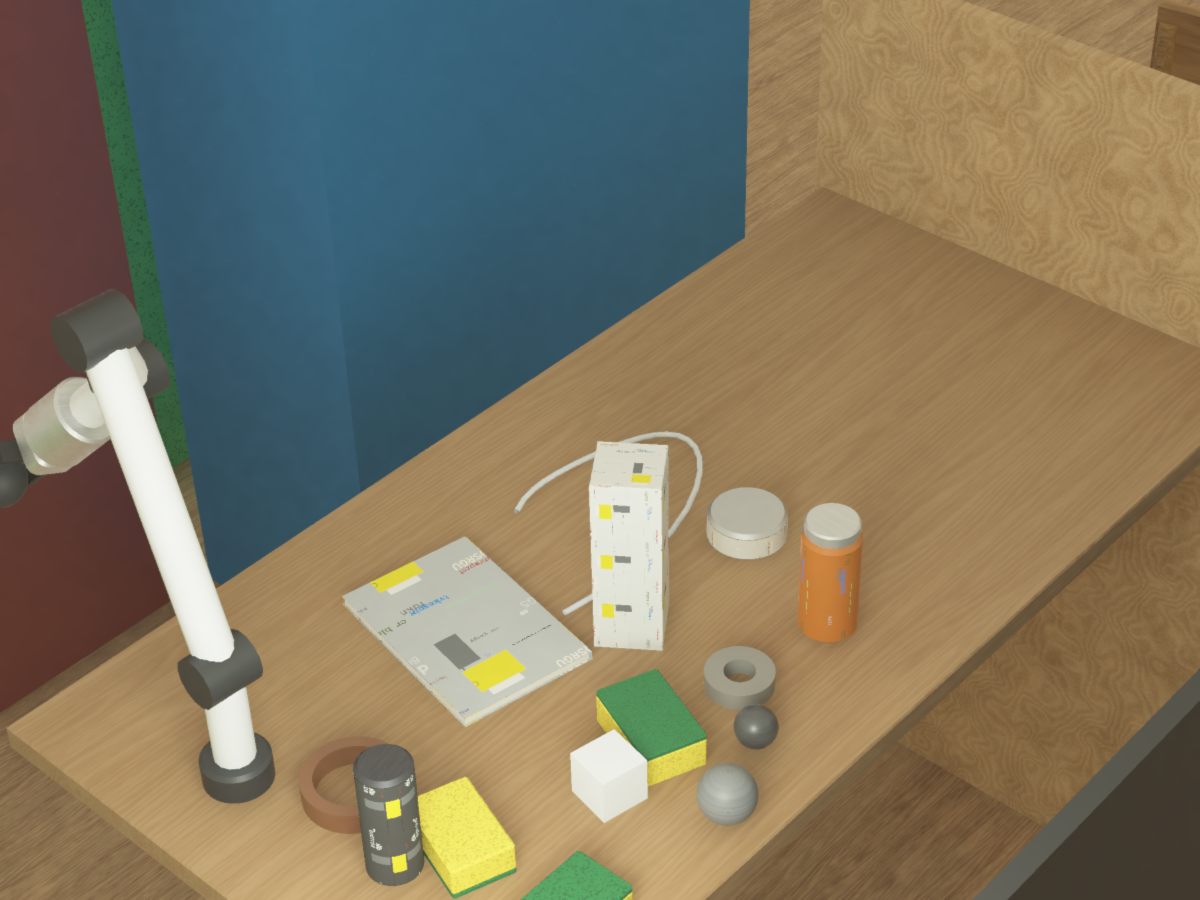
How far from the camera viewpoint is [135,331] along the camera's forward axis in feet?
6.277

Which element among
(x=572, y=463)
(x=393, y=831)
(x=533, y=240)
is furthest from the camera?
(x=533, y=240)

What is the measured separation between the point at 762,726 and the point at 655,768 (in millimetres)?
109

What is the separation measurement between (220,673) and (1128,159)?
1.214 meters

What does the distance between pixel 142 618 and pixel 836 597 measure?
171.6 cm

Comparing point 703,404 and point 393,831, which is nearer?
point 393,831

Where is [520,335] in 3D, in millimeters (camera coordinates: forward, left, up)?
(3395, 118, 170)

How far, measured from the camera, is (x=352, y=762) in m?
2.158

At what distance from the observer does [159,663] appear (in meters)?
2.273

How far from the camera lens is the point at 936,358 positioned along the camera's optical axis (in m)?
2.647

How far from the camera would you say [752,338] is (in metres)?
2.686

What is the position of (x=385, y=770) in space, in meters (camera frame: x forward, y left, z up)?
(1.968, 0.185, -0.276)

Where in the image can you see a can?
(389, 814)

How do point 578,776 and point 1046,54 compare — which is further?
point 1046,54

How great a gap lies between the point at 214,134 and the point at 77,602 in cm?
85.0

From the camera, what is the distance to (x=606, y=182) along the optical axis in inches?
133.89

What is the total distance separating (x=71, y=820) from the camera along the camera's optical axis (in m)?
3.316

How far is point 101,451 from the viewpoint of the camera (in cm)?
342.2

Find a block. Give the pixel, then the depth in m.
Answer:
(609, 775), 2.072 m
